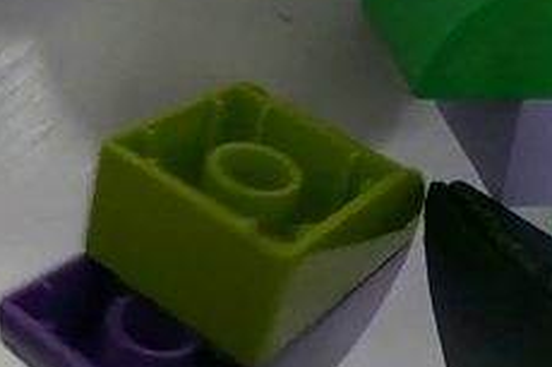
<question>To put a marker next to the green brick @ column 241, row 212 on the side farthest from the purple brick @ column 543, row 152, should it go on the left or right of the green brick @ column 241, row 212 in the photo?</question>
<answer>left</answer>
<question>Is the purple brick @ column 543, row 152 neither right of the centre nor in the exact middle of the photo?</question>
<answer>no</answer>
